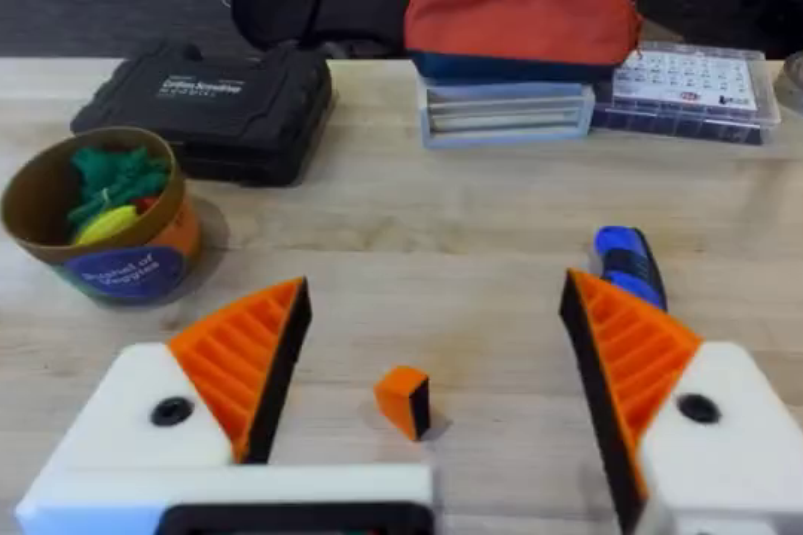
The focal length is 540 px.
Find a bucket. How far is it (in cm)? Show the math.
Pixel: (131, 266)
Opposite edges: (71, 139), (127, 300)
Span in the image = sqrt((127 - 71)**2 + (300 - 139)**2) = 170 px
True span ~ 15.2 cm
Distance = focal length * true span / span in the image = 540 * 15.2 / 170 = 48.3 cm
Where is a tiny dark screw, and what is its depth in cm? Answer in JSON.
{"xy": [174, 409], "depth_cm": 11.9}
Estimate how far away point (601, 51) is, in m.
0.549
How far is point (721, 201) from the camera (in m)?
0.540
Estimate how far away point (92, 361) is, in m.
0.456
